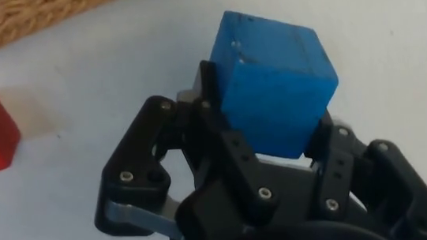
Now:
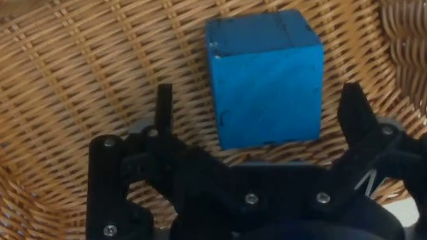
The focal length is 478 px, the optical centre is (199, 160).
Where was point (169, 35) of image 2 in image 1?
out of view
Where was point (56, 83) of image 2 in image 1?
out of view
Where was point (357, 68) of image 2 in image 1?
out of view
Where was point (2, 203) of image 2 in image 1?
out of view
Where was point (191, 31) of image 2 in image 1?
out of view
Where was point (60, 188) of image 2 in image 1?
out of view
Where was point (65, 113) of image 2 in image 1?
out of view
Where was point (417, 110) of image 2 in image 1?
out of view
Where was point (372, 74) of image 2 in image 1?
out of view
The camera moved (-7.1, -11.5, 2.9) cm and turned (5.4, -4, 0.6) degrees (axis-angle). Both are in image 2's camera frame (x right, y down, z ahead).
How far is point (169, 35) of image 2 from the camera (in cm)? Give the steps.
Match in image 1: out of view, so can't triangulate
Estimated depth ≈ 26.2 cm
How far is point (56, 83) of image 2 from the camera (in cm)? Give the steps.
Match in image 1: out of view, so can't triangulate
Estimated depth ≈ 27.1 cm
